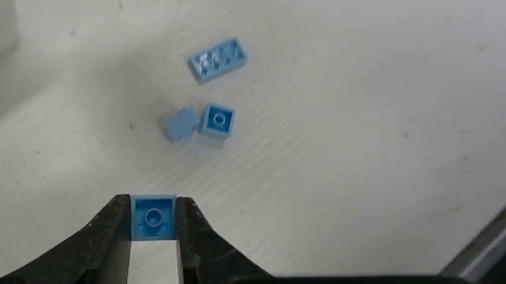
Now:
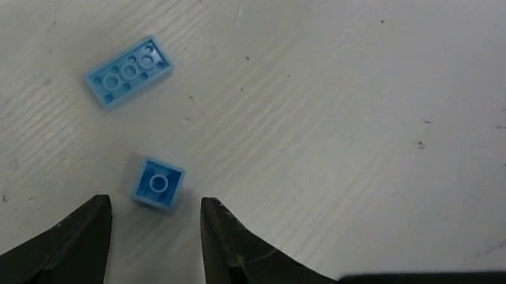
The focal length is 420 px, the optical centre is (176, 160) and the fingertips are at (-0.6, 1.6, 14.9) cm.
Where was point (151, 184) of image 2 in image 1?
[214, 119]
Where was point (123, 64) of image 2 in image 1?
[216, 52]
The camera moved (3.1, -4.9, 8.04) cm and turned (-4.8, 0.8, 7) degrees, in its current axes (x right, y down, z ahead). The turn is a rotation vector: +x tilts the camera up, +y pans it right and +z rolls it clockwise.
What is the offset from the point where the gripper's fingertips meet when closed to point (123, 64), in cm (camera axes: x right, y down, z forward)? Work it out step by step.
Same point in image 1: (216, 52)
Lens distortion: small
With the camera's turn undone = (216, 52) rotated by (4.8, -0.8, -7) degrees = (195, 10)
Parallax in x = 195 − 123 = 72 px
Pixels from centre = 195 − 176 = 19 px
Depth = (focal length × move right − pixels from centre × move ahead) / parallax = (420 × 3.1 − 19 × 8.04) / 72 = (1302 − 152.76) / 72 = 1149.24 / 72 = 16.0 cm
Right of the camera = (x − centre x) × depth / focal length = (123 − 176) × 16.0 / 420 = -2.0 cm
Down from the camera = (y − centre y) × depth / focal length = (64 − 160) × 16.0 / 420 = -3.7 cm
From the fingertips = (right, down, depth) − fingertips = (-2.0, -3.7, 16.0) − (-0.6, 1.6, 14.9) = (-1.4, -5.3, 1.1) cm
Would the fingertips close on that exact spot? no
